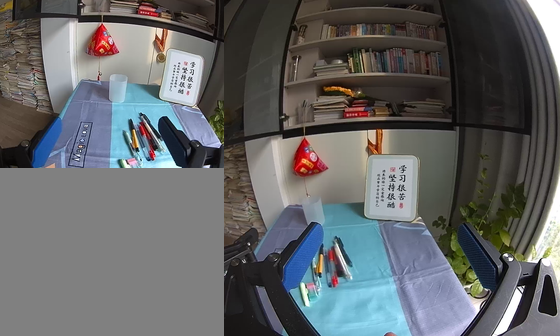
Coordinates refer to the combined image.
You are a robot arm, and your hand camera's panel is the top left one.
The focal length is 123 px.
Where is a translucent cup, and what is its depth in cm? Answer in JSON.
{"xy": [118, 88], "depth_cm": 46.0}
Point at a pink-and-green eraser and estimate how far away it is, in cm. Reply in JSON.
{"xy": [134, 165], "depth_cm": 24.8}
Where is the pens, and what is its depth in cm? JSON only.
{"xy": [144, 138], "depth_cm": 32.8}
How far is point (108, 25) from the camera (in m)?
0.706
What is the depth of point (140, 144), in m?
0.310
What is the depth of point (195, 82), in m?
0.462
